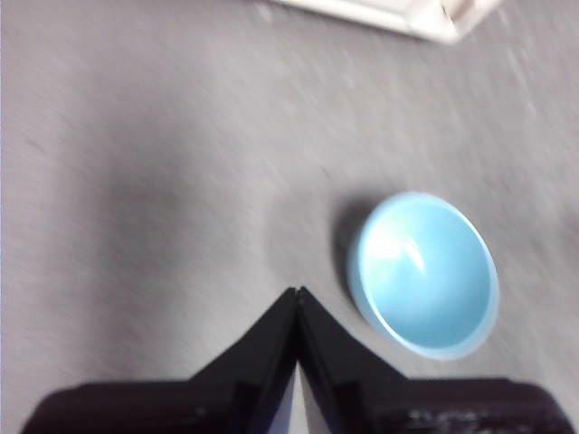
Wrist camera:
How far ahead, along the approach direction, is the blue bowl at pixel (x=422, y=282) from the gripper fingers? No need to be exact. Around 206 millimetres to go.
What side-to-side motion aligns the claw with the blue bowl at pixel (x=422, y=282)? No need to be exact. 108 millimetres right, roughly.
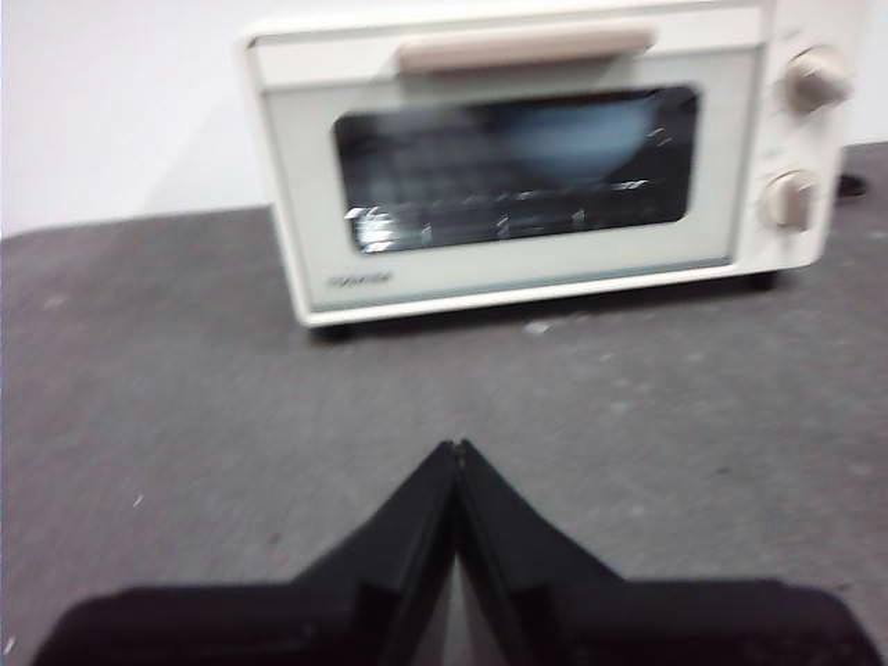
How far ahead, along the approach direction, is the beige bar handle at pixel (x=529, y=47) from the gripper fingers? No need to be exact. Around 250 millimetres to go.
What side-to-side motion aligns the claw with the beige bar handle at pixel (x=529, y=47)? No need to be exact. 37 millimetres right, roughly.
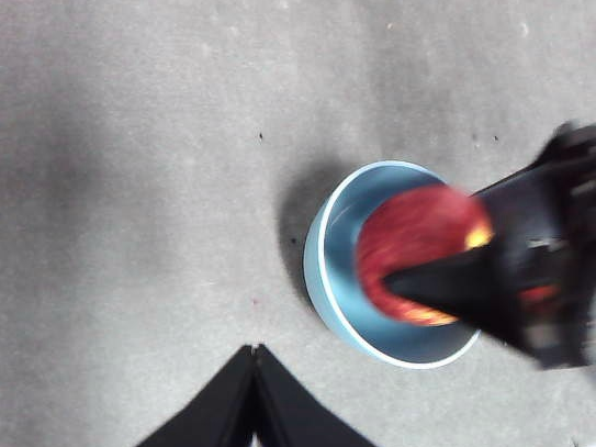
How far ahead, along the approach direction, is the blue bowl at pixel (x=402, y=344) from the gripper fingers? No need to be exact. Around 152 millimetres to go.
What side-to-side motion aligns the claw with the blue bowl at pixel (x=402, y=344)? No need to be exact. 86 millimetres right, roughly.
